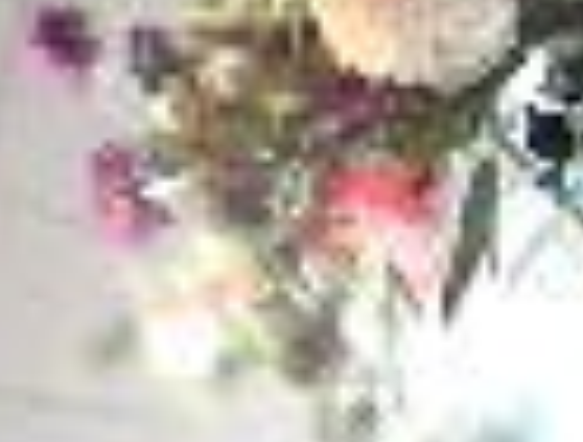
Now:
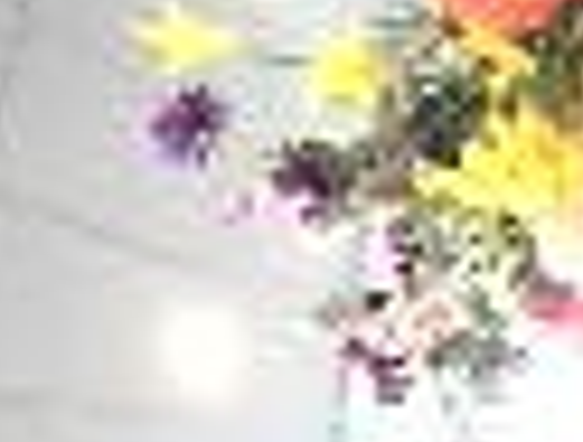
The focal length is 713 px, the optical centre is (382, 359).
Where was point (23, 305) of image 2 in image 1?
[18, 302]
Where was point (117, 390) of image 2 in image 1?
[109, 388]
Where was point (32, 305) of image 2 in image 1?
[27, 302]
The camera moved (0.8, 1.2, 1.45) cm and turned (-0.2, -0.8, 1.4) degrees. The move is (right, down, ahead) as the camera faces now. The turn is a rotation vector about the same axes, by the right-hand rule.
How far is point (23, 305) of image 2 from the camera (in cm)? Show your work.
Same point in image 1: (18, 302)
Lens distortion: too large to triangulate
Estimated depth ≈ 200.5 cm
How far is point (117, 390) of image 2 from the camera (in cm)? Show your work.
Same point in image 1: (109, 388)
Lens distortion: too large to triangulate
Estimated depth ≈ 238.4 cm
